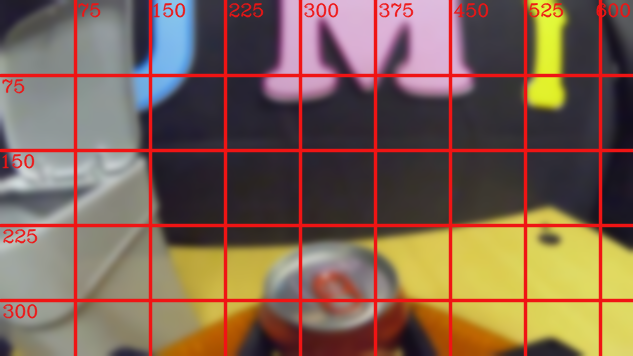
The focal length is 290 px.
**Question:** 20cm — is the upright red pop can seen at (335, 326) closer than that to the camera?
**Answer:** Yes

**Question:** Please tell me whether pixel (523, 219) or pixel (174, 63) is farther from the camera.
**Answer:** Pixel (523, 219), I'd say.

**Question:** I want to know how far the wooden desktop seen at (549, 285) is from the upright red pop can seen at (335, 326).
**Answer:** Around 49.5cm.

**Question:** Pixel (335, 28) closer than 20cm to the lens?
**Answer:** No

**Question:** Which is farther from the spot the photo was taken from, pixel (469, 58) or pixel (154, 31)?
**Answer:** Pixel (469, 58), by depth.

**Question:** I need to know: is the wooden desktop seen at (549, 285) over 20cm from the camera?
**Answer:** Yes

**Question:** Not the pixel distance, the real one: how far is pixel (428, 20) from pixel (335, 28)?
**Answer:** Estimated: 16.1cm.

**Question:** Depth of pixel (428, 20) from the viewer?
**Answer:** I'd say 37.7cm.

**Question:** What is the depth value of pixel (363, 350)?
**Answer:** Roughly 8.9cm.

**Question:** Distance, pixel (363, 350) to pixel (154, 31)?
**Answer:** I'd say 51.1cm.

